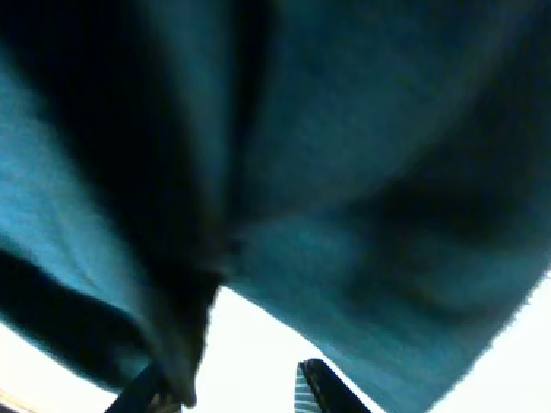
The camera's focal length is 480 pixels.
Prompt: Pixel (282, 28) vs pixel (246, 194): is the first one nearer the camera?
Response: yes

Prompt: Based on this photo, what's the distance between pixel (301, 203) and pixel (246, 194), in millimetres? Tell me briefly.
Response: Roughly 15 mm in a straight line.

Prompt: For this image, is the camera closer to pixel (301, 203) or not, when compared with pixel (214, 323)?
Response: yes

Prompt: Is pixel (518, 369) further away from the camera than pixel (293, 362)?
Response: no

Prompt: Need depth of pixel (224, 302) from the camera. (in millimetres) Tell me briefly.
Response: I'd say 170 mm.

Prompt: Tell me the distance between pixel (282, 28) and pixel (214, 323). (in millimetres) Tell me briefly.
Response: It comes to 117 mm.

